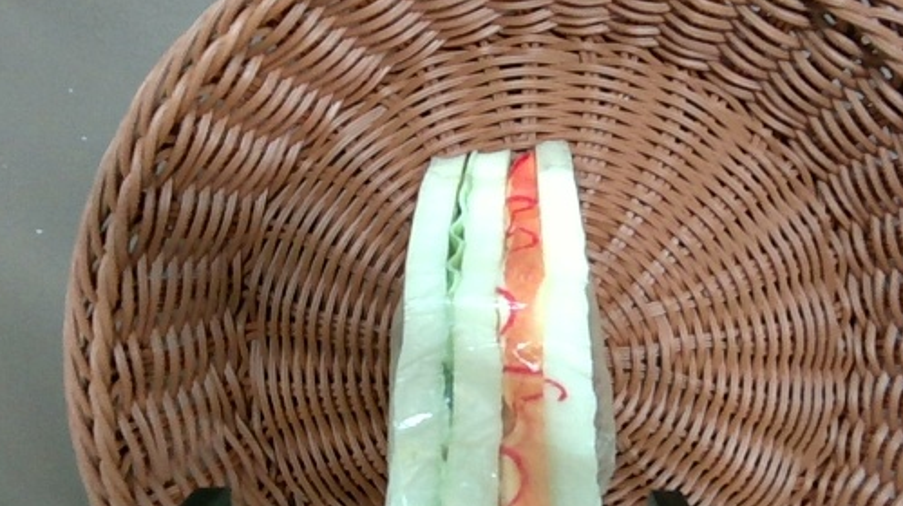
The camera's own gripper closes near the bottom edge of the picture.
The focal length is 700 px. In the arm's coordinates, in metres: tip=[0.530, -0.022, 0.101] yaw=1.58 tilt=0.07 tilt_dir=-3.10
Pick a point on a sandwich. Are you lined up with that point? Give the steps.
Sandwich: at (496, 431)
Going straight down, the gripper lands at: (445, 501)
Gap right in the image ~ 0.012 m
Gap up in the image ~ 0.018 m
Image right, in the arm's axes = (cos(yaw), sin(yaw)) = (cos(1.58), sin(1.58)) = (-0.009, 1.000)
Image up, in the arm's axes = (-sin(yaw), cos(yaw)) = (-1.000, -0.009)
Move = gap right * image right + gap up * image up = 0.012 * (-0.009, 1.000) + 0.018 * (-1.000, -0.009) = (-0.018, 0.012) m
Target = tip + move = (0.530, -0.022) + (-0.018, 0.012) = (0.512, -0.010) m
Length of the move = sqrt((-0.018)**2 + 0.012**2) = 0.022 m
Lined up (within 0.02 m)? 0.022 >= 0.02, so no
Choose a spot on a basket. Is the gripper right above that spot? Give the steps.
Basket: at (818, 141)
Going straight down, the gripper lands at: (445, 501)
Gap right in the image ~ 0.119 m
Gap up in the image ~ 0.090 m
Image right, in the arm's axes = (cos(yaw), sin(yaw)) = (cos(1.58), sin(1.58)) = (-0.009, 1.000)
Image up, in the arm's axes = (-sin(yaw), cos(yaw)) = (-1.000, -0.009)
Move = gap right * image right + gap up * image up = 0.119 * (-0.009, 1.000) + 0.090 * (-1.000, -0.009) = (-0.091, 0.118) m
Target = tip + move = (0.530, -0.022) + (-0.091, 0.118) = (0.439, 0.096) m
Length of the move = sqrt((-0.091)**2 + 0.118**2) = 0.149 m
Lined up (within 0.02 m)? 0.149 >= 0.02, so no
